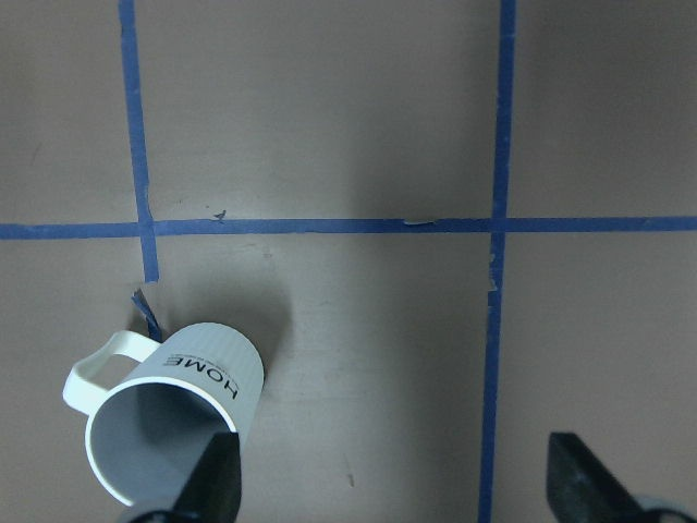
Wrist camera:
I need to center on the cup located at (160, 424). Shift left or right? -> left
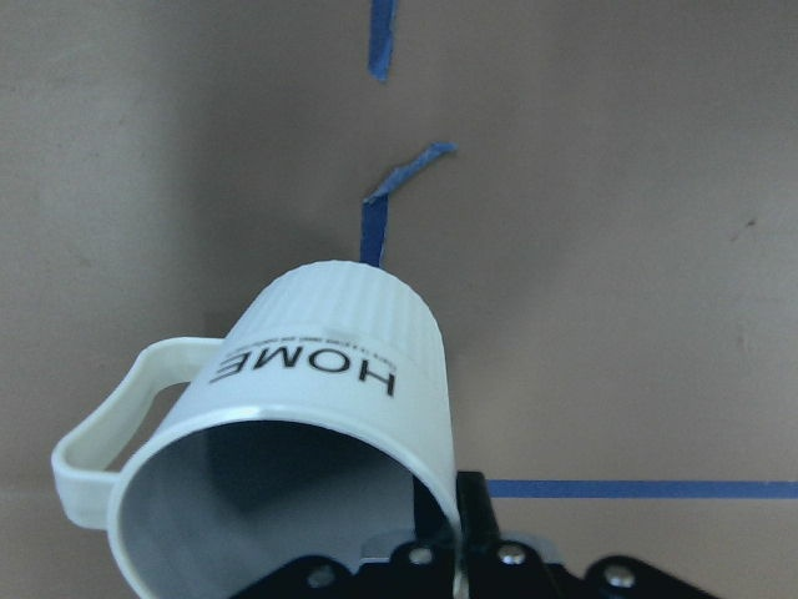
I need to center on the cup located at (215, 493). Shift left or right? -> left
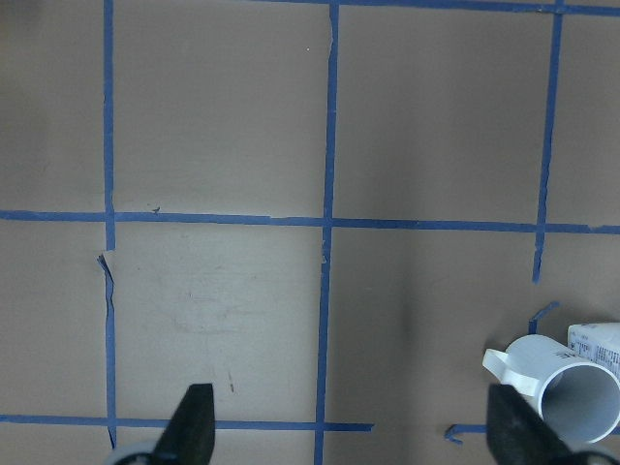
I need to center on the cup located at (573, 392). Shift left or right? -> right
